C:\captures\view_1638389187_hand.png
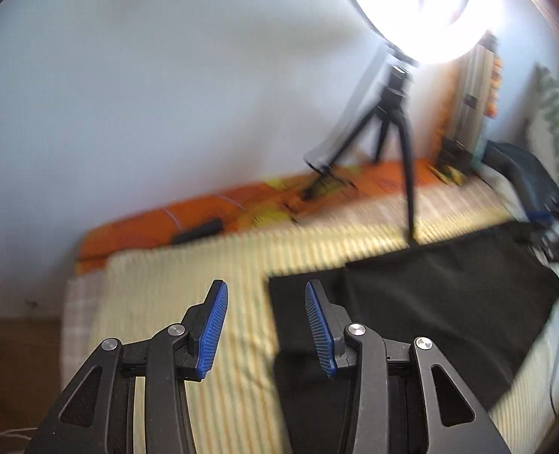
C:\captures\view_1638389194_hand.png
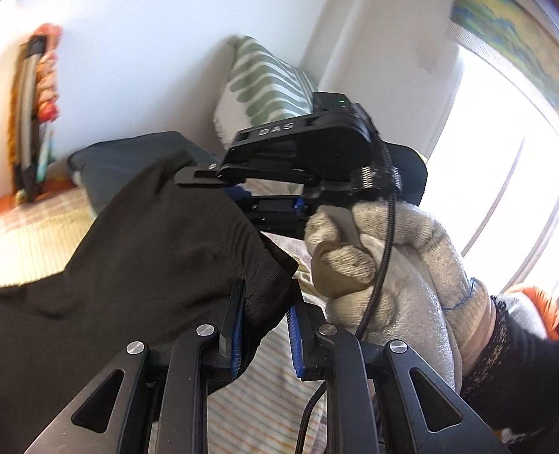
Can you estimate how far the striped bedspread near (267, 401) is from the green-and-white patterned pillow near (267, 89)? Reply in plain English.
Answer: Roughly 0.695 metres in a straight line.
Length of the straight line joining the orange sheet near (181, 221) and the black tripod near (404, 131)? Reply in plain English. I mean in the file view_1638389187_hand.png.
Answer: The distance is about 0.306 metres.
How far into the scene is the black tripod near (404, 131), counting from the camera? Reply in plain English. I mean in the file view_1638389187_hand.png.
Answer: 0.219 metres.
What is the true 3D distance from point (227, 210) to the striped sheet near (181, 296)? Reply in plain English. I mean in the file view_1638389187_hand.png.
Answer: Roughly 0.131 metres.
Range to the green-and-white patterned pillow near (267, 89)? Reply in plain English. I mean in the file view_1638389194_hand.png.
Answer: It's about 0.578 metres away.
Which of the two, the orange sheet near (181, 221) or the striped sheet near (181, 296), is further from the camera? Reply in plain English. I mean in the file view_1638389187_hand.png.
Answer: The more distant is the orange sheet.
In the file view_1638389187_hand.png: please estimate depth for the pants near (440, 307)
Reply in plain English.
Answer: Close to 0.196 metres.
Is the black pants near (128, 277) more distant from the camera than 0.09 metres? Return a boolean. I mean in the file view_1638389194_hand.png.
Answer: true
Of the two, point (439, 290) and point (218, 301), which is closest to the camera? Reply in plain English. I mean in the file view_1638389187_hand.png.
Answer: point (218, 301)
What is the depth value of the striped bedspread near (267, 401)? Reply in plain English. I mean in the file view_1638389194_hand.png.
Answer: 0.184 metres.
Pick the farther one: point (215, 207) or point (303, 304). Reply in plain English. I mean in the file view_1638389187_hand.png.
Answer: Probably point (215, 207).
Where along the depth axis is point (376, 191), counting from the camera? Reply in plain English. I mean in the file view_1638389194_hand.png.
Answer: Approximately 0.125 metres.
